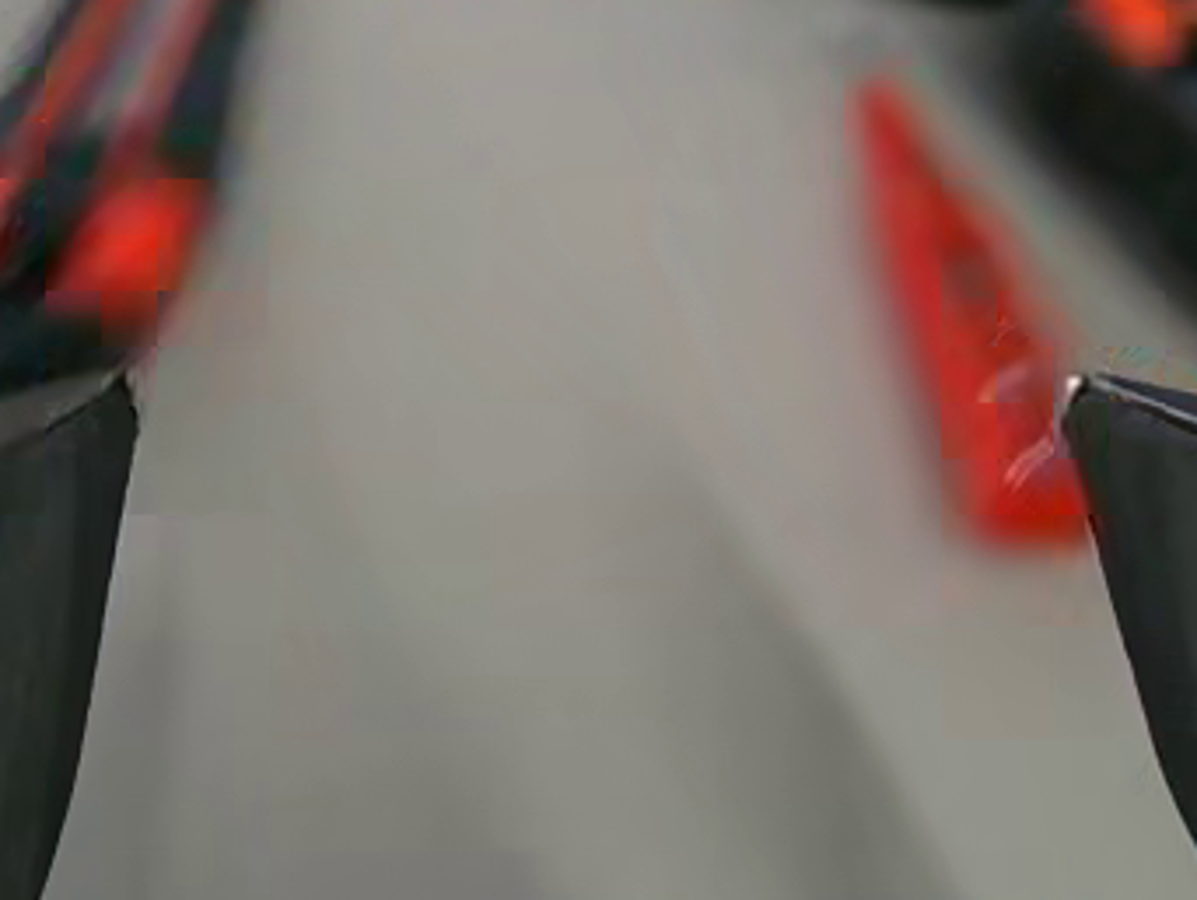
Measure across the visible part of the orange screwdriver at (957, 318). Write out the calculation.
Physical span ~ 1.7 cm
Edge pixels: (899, 337), (1026, 297)
Span in pixels = sqrt((1026 - 899)**2 + (337 - 297)**2) = 133 px
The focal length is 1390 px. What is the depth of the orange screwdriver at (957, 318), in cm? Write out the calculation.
Depth = focal length * physical span / span in pixels = 1390 * 1.7 / 133 = 17.8 cm
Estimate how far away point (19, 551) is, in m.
0.08
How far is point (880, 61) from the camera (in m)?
0.24
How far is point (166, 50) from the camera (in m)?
0.21
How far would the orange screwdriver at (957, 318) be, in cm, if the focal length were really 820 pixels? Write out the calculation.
Depth = focal length * physical span / span in pixels = 820 * 1.7 / 133 = 10.5 cm
